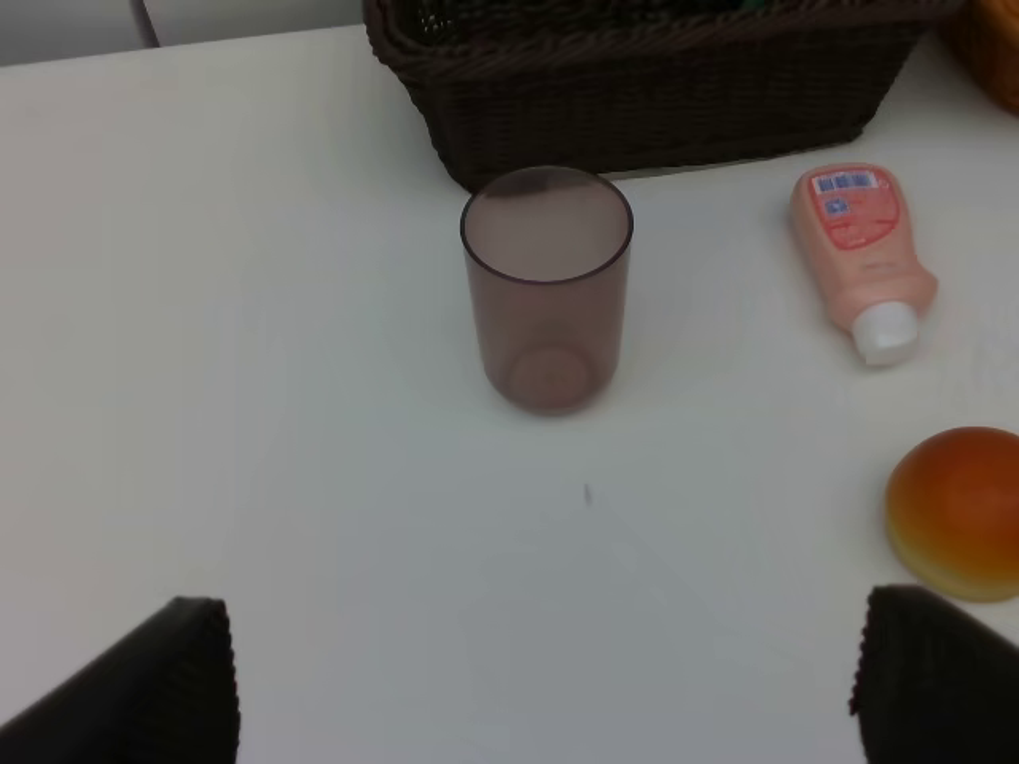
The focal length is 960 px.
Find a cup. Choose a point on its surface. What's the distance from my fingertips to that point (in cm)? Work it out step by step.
Where the fingertips would meet: at (544, 623), depth ≈ 12.4 cm
Cup: at (548, 287), depth ≈ 35.7 cm
Ahead = object depth - fingertip depth = 35.7 - 12.4 = 23.3 cm
Right of the fingertips ≈ 0.8 cm
Down from the fingertips ≈ -6.7 cm
Total distance = √(ahead² + right² + down²) = √(23.3² + 0.8² + (-6.7)²) = 24.3 cm
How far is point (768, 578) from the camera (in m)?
0.385
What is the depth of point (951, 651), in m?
0.100
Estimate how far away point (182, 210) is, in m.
0.527
